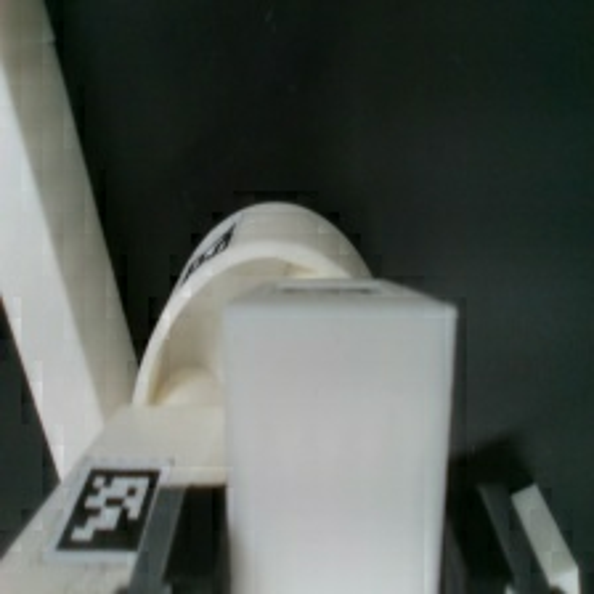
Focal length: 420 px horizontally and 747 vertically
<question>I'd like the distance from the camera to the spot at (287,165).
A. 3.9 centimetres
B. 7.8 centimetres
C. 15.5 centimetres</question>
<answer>C</answer>
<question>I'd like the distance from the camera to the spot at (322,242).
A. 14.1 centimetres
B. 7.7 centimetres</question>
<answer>A</answer>
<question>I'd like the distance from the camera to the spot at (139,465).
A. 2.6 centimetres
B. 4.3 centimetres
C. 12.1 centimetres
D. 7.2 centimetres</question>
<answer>C</answer>
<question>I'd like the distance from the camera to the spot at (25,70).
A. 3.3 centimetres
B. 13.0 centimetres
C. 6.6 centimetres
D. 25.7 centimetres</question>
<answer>B</answer>
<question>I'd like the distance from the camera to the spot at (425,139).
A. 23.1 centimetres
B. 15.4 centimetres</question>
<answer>B</answer>
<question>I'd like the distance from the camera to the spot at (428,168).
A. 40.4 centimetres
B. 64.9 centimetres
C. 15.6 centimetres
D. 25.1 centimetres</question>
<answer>C</answer>
